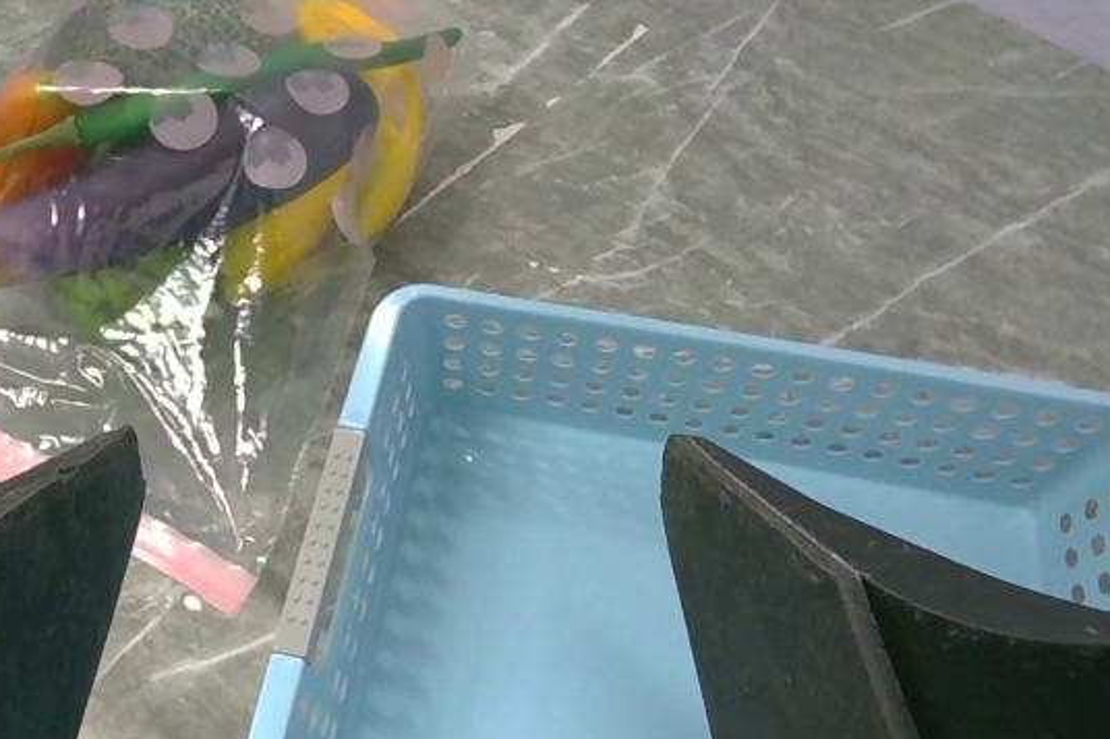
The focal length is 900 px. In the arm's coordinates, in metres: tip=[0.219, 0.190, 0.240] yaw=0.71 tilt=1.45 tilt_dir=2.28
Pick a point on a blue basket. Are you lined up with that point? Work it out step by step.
Blue basket: pixel (477, 711)
Spot straight below the gripper: (440, 720)
Error right in the picture ≈ 0.015 m
Error up in the picture ≈ 0.003 m
Picture right, in the arm's axes = (cos(yaw), sin(yaw)) = (cos(0.71), sin(0.71)) = (0.758, 0.652)
Picture up, in the arm's axes = (-sin(yaw), cos(yaw)) = (-0.652, 0.758)
Move = error right × picture right + error up × picture up = 0.015 × (0.758, 0.652) + 0.003 × (-0.652, 0.758) = (0.009, 0.012) m
New position = tip + move = (0.219, 0.190) + (0.009, 0.012) = (0.228, 0.202) m
Distance to move = √(0.009² + 0.012²) = 0.015 m
Lined up (within 0.02 m)? 0.015 < 0.02, so yes
